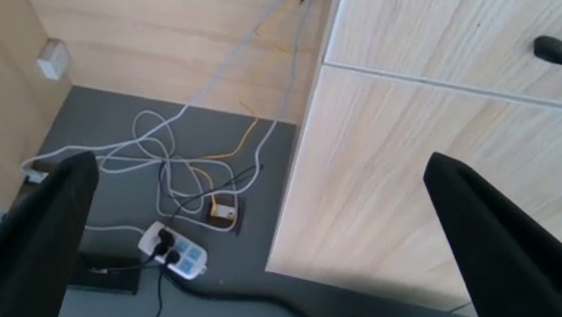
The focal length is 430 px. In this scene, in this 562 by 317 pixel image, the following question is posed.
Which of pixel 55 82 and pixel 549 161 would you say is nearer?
pixel 549 161

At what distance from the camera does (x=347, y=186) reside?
643 millimetres

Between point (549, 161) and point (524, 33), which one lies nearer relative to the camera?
point (524, 33)

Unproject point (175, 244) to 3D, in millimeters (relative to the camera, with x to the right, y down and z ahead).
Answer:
(-263, 213, 1070)

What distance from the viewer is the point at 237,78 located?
1158 millimetres

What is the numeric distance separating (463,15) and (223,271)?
851 millimetres

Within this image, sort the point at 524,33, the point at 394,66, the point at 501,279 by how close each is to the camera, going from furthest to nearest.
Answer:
1. the point at 394,66
2. the point at 524,33
3. the point at 501,279

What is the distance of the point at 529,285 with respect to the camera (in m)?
0.093

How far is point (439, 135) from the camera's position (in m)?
0.517

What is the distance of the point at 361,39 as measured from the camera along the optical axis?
1.368 feet

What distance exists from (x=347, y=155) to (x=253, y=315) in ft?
2.027

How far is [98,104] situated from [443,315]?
1.074 m

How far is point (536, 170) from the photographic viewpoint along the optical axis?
0.547 m

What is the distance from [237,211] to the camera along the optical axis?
1.150m

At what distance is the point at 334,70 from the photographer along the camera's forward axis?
1.495ft

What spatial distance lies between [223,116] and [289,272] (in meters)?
0.495

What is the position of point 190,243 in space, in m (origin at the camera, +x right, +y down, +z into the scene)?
(-0.227, 0.211, 1.077)

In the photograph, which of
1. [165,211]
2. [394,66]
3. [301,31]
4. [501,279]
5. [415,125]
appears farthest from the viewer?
[165,211]

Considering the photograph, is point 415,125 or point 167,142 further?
point 167,142

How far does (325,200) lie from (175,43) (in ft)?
2.029

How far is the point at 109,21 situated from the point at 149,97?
0.871 feet

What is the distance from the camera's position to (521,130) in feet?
1.615

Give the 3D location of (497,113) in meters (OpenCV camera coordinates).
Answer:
(0.215, -0.044, 0.475)
